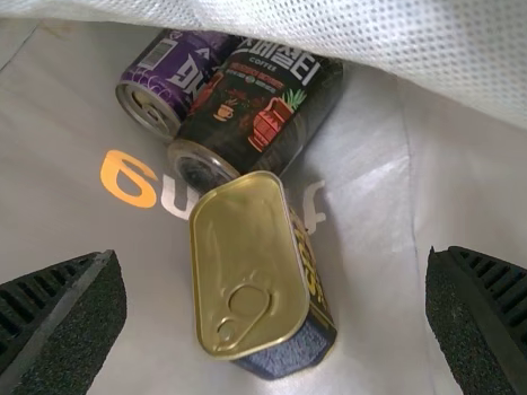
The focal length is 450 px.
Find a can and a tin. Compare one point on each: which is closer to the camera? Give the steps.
Can: pixel (177, 63), depth ≈ 27.2 cm
Tin: pixel (242, 266), depth ≈ 21.7 cm
Compare the depths: 21.7 < 27.2
Closer: tin
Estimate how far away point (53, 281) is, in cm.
9.6
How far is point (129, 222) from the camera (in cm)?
25.1
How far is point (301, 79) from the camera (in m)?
0.269
